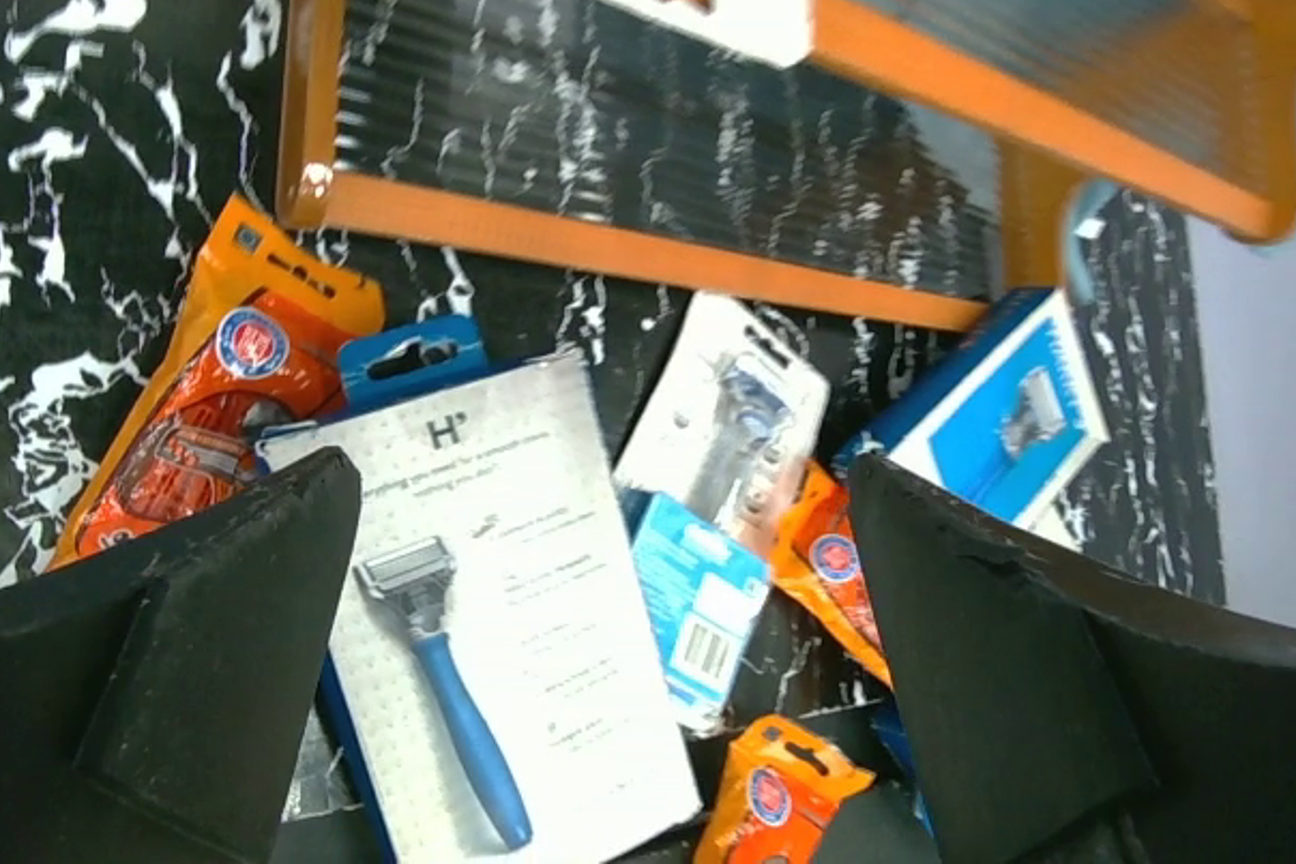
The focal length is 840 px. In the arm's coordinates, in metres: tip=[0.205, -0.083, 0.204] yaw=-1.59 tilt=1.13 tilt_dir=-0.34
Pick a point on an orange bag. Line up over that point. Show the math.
Orange bag: pixel (264, 322)
Spot straight below the gripper: (315, 480)
Gap right in the picture ≈ -0.026 m
Gap up in the picture ≈ 0.054 m
Picture right, in the arm's axes = (cos(yaw), sin(yaw)) = (cos(-1.59), sin(-1.59)) = (-0.019, -1.000)
Picture up, in the arm's axes = (-sin(yaw), cos(yaw)) = (1.000, -0.019)
Move = gap right × picture right + gap up × picture up = -0.026 × (-0.019, -1.000) + 0.054 × (1.000, -0.019) = (0.054, 0.025) m
Goal = tip + move = (0.205, -0.083) + (0.054, 0.025) = (0.259, -0.058) m
Length of the move = √(0.054² + 0.025²) = 0.060 m
Lined up to begin with (within 0.02 m)? 0.060 ≥ 0.02, so no
